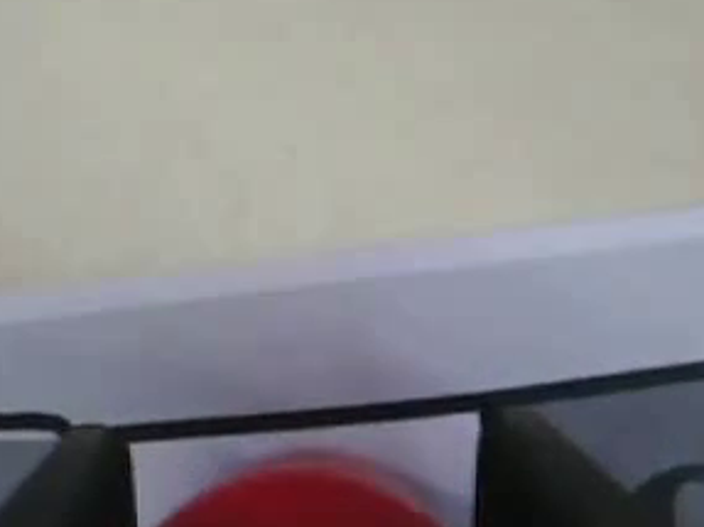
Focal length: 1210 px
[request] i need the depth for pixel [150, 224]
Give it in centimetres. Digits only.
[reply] 15.7
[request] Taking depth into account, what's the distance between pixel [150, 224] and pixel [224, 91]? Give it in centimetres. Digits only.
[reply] 2.0
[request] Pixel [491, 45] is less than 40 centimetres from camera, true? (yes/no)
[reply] yes
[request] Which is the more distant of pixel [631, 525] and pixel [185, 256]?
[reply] pixel [185, 256]
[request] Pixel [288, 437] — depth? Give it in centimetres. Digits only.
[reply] 15.3
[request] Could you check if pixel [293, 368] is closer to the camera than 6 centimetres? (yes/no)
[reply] no
